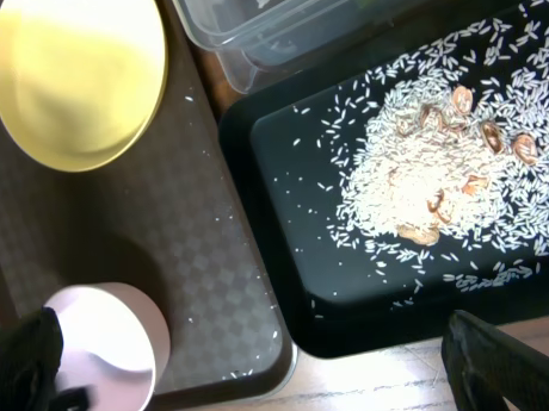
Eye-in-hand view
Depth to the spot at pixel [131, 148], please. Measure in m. 0.328 meters
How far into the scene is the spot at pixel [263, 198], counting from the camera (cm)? 30.1 centimeters
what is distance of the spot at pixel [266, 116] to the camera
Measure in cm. 29.4 centimeters
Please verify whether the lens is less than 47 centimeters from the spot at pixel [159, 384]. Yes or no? Yes
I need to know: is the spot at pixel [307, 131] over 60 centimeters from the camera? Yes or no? No
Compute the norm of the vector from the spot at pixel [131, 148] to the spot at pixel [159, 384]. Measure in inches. 8.5 inches
